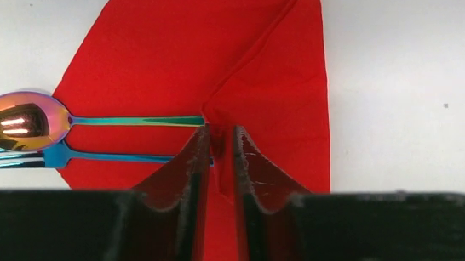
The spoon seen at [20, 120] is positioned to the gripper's left.
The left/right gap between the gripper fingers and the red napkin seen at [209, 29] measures 0.2 inches left.
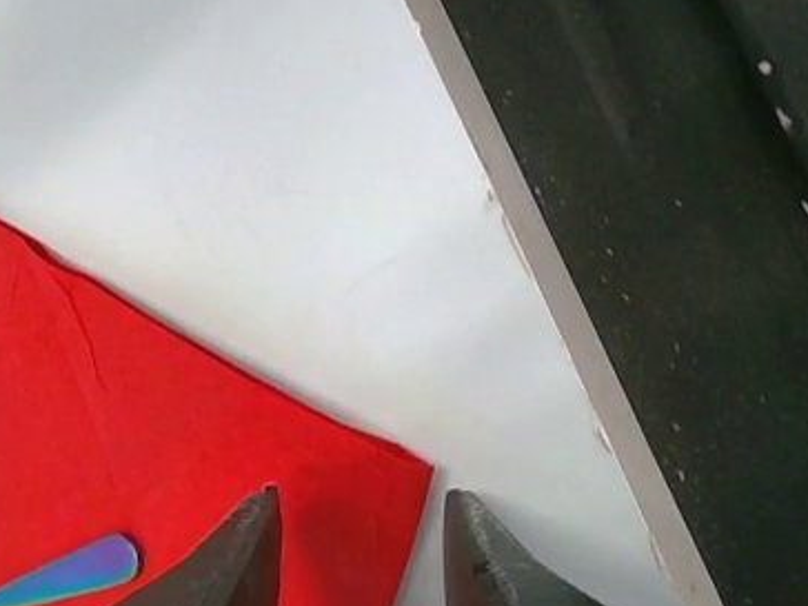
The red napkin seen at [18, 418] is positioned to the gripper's left.
